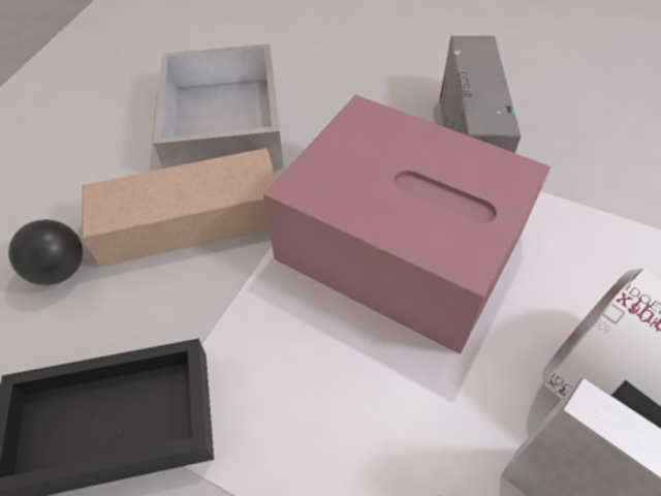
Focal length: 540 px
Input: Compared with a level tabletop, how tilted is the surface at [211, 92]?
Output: 0°
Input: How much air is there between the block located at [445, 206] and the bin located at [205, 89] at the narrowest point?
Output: 4.2 cm
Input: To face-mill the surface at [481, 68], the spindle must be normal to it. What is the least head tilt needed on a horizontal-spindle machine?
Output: 90°
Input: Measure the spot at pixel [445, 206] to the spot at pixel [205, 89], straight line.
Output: 24.6 cm
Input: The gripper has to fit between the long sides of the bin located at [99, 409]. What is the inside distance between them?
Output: 4.6 cm
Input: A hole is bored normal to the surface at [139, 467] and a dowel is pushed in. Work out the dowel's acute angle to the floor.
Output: 1°
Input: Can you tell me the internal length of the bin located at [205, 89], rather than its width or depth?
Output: 9.4 cm
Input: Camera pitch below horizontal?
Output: 53°
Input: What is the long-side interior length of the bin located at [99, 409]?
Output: 8.8 cm
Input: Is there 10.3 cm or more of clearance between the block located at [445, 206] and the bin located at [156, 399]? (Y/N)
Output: N
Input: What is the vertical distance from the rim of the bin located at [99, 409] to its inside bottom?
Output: 1.4 cm
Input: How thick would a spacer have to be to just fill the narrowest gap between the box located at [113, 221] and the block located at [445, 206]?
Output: 0.9 cm
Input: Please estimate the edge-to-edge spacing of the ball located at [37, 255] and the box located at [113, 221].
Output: 0.5 cm
